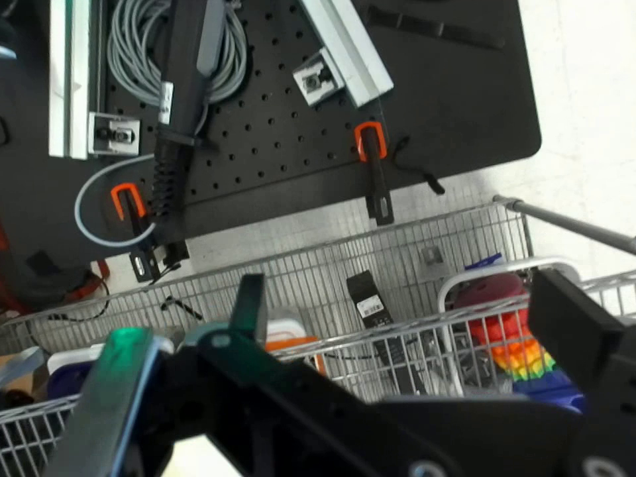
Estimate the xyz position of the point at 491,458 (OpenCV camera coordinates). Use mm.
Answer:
(30, 37, 83)

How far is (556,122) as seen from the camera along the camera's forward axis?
1.20m

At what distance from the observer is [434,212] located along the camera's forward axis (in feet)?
3.90

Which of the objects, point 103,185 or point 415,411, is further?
point 103,185

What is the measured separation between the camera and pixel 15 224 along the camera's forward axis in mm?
549

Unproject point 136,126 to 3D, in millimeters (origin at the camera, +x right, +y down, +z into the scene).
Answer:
(-191, -117, 511)

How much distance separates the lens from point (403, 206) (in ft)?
3.90

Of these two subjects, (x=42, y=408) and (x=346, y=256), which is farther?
(x=346, y=256)

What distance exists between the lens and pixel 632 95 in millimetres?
1180

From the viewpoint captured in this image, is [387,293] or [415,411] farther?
[387,293]

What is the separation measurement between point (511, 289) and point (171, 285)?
0.84 m

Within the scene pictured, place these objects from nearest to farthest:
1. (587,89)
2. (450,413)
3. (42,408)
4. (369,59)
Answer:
(450,413) < (369,59) < (42,408) < (587,89)

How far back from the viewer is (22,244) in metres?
0.55

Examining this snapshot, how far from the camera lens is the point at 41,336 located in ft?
4.50

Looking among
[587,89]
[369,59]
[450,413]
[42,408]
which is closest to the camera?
[450,413]

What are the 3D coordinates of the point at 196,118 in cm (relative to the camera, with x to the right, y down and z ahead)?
(-12.1, -11.9, 48.5)

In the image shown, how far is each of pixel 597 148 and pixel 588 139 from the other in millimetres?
32

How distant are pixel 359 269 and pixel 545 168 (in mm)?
525

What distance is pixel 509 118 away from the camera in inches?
19.76

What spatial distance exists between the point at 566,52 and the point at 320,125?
3.107 ft

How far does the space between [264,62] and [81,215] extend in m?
0.27

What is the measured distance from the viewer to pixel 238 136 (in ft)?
1.70

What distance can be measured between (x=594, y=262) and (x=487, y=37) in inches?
36.60
